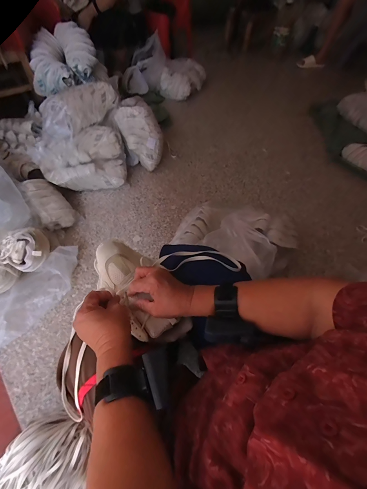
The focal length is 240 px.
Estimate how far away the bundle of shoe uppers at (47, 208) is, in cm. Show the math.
Endpoints: (32, 179), (66, 227)
Actual size: about 26.5 cm
Size in the image = sqrt((66 - 32)^2 + (227 - 179)^2) = 59 px
Distance = focal length * actual size / size in the image = 240 * 26.5 / 59 = 107.8 cm
